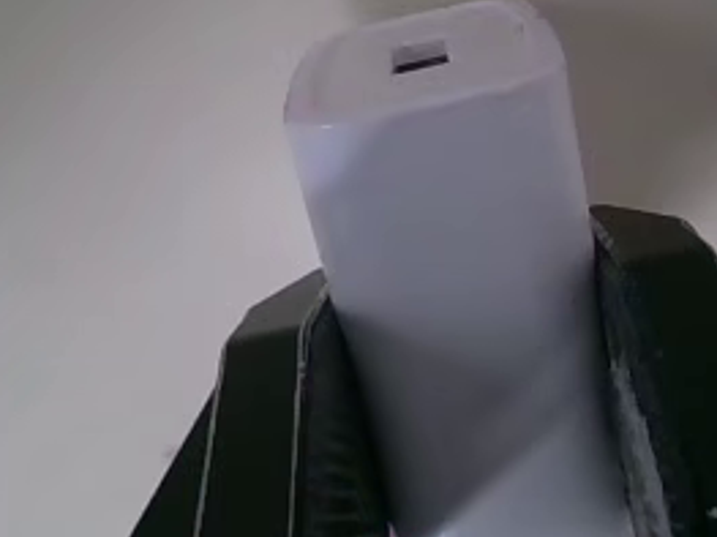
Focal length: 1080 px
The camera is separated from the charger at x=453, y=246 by 3.2 inches.
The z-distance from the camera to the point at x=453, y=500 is 3.4 inches.
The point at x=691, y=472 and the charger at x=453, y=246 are 0.9 inches apart.
